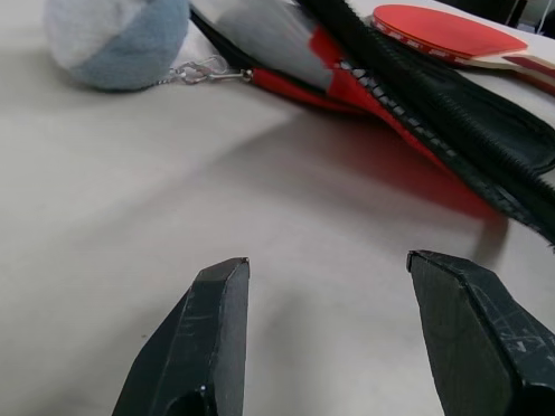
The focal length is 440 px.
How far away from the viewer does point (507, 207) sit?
150mm

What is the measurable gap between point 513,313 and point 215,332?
48 mm

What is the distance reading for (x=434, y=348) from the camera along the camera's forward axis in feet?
0.293

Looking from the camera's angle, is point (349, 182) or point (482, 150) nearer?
point (482, 150)

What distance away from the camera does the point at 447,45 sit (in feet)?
1.256

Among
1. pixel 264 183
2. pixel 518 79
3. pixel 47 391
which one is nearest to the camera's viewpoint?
pixel 47 391

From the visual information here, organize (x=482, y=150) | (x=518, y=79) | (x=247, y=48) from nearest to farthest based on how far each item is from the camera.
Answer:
(x=482, y=150), (x=247, y=48), (x=518, y=79)

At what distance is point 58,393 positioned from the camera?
0.110m

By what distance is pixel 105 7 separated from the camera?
0.201 metres

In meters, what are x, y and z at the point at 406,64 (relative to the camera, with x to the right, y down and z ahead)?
(0.041, -0.046, 0.140)

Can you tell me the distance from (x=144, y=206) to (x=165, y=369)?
115 millimetres

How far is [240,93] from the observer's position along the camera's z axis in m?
0.255

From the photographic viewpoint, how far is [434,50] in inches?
14.87

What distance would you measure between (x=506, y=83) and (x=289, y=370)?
35.8 cm

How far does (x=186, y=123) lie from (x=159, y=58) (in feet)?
0.132

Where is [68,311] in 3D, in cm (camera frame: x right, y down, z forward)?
(-6.1, 3.0, 12.8)

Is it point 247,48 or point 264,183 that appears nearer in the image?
point 264,183

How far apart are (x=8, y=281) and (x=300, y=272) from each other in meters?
0.093

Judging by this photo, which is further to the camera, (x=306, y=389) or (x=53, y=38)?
(x=53, y=38)

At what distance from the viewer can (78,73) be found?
219mm

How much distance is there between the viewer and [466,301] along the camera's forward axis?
7.4 centimetres

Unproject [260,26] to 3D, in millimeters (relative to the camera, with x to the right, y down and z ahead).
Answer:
(-9, -98, 241)

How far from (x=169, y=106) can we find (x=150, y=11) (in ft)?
0.147
